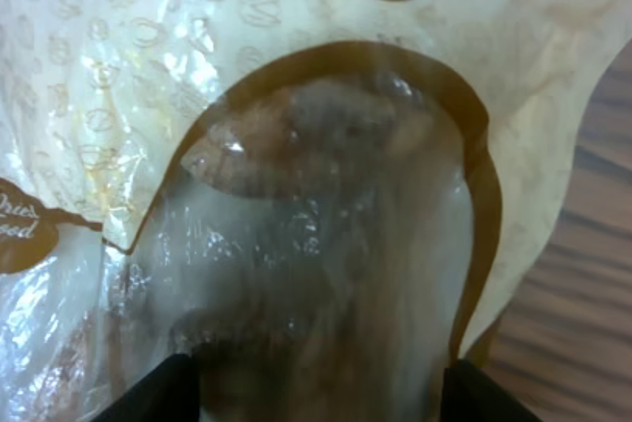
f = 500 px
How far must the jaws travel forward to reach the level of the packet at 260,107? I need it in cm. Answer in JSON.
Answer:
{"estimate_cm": 2.6}
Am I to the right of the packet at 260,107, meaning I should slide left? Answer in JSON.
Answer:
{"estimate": true}
